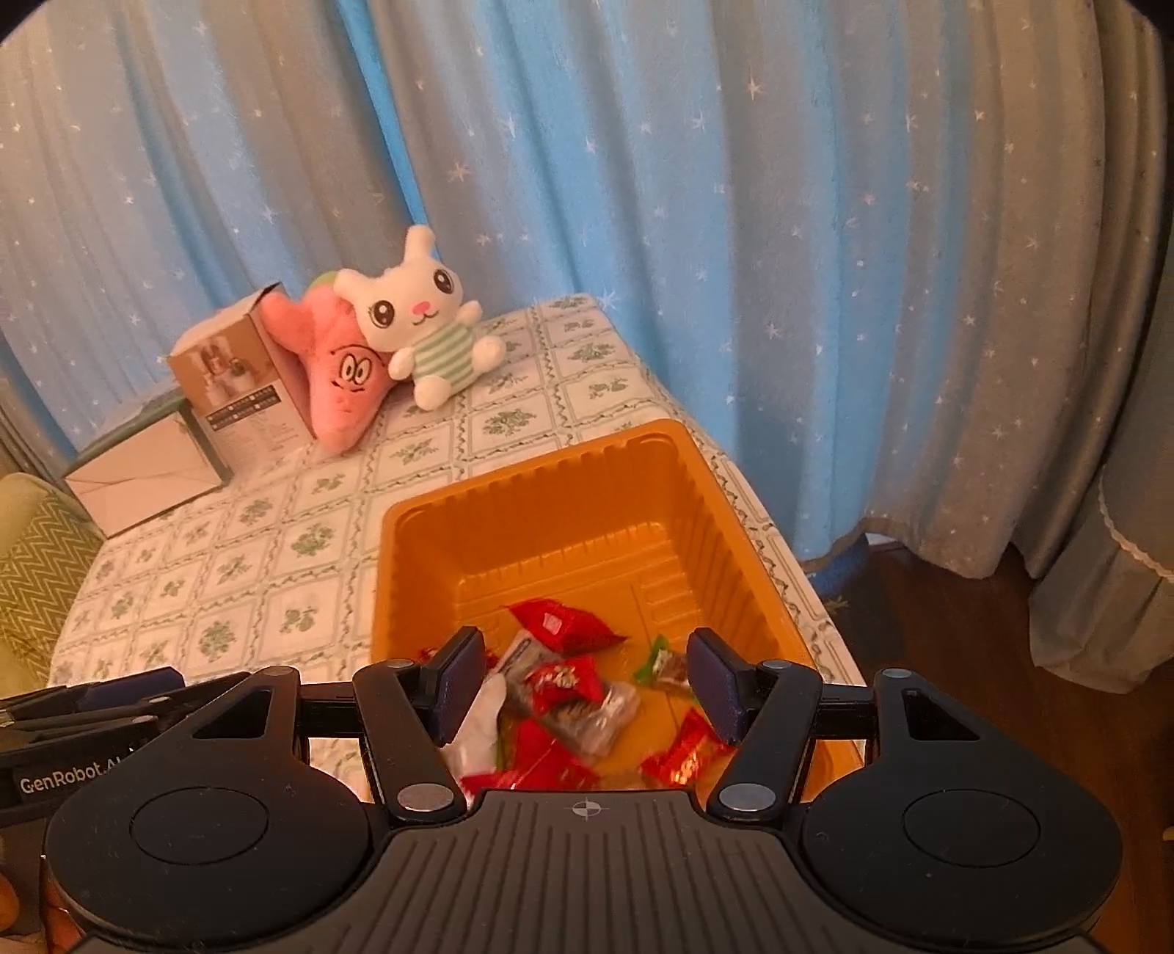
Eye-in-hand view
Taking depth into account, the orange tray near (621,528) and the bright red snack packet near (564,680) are 0.145 m apart.
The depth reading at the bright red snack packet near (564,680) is 0.274 m.
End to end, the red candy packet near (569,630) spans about 0.064 m.
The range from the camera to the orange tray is 0.393 m.
